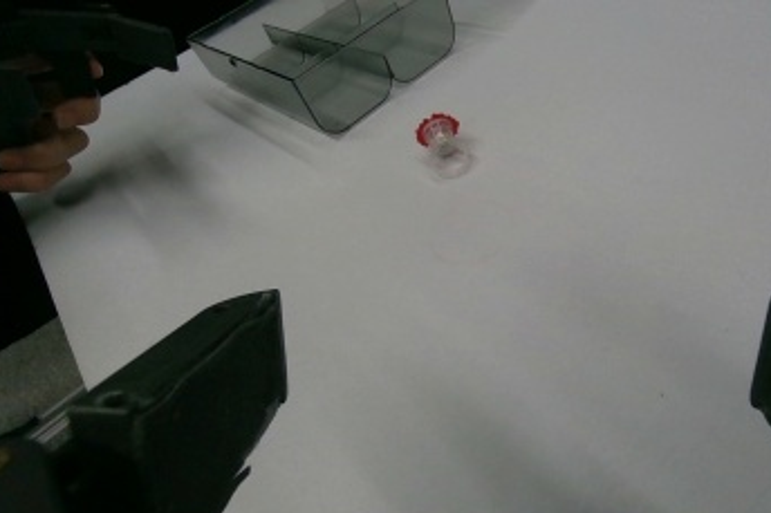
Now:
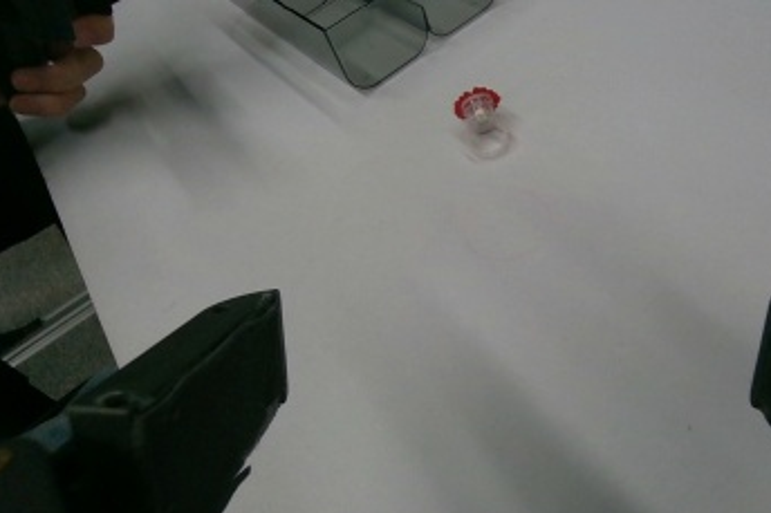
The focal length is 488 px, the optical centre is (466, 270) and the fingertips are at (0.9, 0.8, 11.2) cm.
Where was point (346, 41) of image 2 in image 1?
[318, 96]
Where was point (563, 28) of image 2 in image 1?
[516, 60]
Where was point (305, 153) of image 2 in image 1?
[281, 196]
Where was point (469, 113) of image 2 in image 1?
[430, 138]
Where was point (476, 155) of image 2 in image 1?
[440, 176]
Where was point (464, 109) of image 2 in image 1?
[425, 135]
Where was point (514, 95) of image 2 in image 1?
[474, 122]
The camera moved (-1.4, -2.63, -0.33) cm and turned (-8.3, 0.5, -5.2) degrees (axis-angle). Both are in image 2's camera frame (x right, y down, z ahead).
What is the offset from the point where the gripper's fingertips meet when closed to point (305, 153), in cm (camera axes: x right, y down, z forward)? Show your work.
In image 1: (281, 196)
Lens distortion: small
Corrected for the turn = (281, 196) rotated by (8.3, -0.5, 5.2) degrees = (280, 104)
Shift in y = 104 - 153 = -49 px
Pixels from centre = 104 - 270 = -166 px
Depth = (focal length · move down - pixels from centre · move ahead) / shift = (488 · (-2.63) - (-166) · (-0.33)) / (-49) = (-1283.44 - 54.78) / (-49) = -1338.22 / (-49) = 27.3 cm
Right of the camera = (x - centre x) · depth / focal length = (305 - 466) · 27.3 / 488 = -9.0 cm
Down from the camera = (y - centre y) · depth / focal length = (153 - 270) · 27.3 / 488 = -6.5 cm
Offset = (right, down, depth) - fingertips = (-9.0, -6.5, 27.3) - (0.9, 0.8, 11.2) = (-9.9, -7.3, 16.1) cm
Would the fingertips close on that exact spot? no
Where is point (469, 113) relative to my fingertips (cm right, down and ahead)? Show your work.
In image 1: (430, 138)
Lens distortion: small
Corrected for the turn = (430, 138) rotated by (8.3, -0.5, 5.2) degrees = (440, 55)
Shift in y = 55 - 113 = -58 px
Pixels from centre = 55 - 270 = -215 px
Depth = (focal length · move down - pixels from centre · move ahead) / shift = (488 · (-2.63) - (-215) · (-0.33)) / (-58) = (-1283.44 - 70.95) / (-58) = -1354.39 / (-58) = 23.4 cm
Right of the camera = (x - centre x) · depth / focal length = (469 - 466) · 23.4 / 488 = 0.1 cm
Down from the camera = (y - centre y) · depth / focal length = (113 - 270) · 23.4 / 488 = -7.5 cm
Offset = (right, down, depth) - fingertips = (0.1, -7.5, 23.4) - (0.9, 0.8, 11.2) = (-0.8, -8.3, 12.2) cm
Would the fingertips close on that exact spot? no
